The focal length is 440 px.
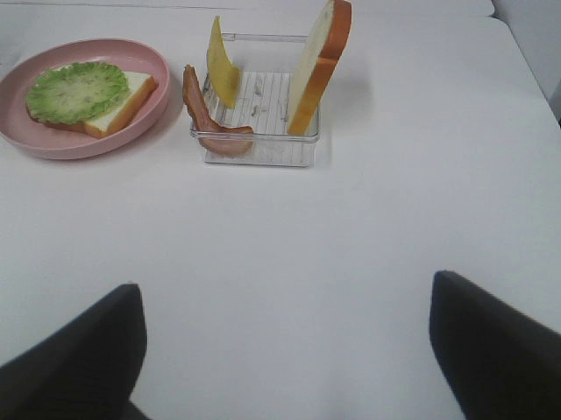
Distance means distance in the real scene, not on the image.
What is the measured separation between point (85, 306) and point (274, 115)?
0.961 feet

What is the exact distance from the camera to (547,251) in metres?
0.404

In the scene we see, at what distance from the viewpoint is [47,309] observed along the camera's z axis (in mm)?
375

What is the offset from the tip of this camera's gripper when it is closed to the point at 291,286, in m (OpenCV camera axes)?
(0.009, 0.050, 0.264)

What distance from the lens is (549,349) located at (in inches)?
3.10

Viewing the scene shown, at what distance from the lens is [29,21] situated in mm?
667

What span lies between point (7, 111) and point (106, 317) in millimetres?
518

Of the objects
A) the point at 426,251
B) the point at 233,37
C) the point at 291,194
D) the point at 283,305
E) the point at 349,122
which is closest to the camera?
the point at 283,305

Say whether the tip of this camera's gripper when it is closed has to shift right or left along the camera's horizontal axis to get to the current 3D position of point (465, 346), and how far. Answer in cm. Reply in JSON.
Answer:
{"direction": "right", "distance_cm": 4.2}

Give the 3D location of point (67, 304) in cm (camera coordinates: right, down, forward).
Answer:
(-18.1, 9.5, 37.7)

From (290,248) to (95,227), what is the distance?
0.625ft

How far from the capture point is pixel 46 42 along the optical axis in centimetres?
63.1

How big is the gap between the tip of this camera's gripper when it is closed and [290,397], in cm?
23.9

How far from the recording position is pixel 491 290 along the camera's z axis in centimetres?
38.0

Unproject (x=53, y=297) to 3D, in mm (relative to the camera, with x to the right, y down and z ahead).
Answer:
(-196, 89, 382)

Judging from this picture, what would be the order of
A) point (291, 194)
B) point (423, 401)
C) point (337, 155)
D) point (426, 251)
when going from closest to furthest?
point (423, 401) < point (426, 251) < point (291, 194) < point (337, 155)

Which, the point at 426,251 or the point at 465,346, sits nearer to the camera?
the point at 465,346

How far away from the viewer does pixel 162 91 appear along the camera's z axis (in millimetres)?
540

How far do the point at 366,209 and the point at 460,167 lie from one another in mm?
120

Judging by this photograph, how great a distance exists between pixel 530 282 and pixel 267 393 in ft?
0.802

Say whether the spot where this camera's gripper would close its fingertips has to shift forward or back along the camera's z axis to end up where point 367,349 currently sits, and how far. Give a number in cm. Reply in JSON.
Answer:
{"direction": "forward", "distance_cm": 22.8}

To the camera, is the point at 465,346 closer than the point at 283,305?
Yes

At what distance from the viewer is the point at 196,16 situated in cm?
67.4

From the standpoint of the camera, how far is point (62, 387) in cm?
7.8

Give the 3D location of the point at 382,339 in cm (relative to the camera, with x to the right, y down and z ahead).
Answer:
(8.2, 11.7, 35.4)

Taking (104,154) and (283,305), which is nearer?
(283,305)

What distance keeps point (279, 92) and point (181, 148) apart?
148 millimetres
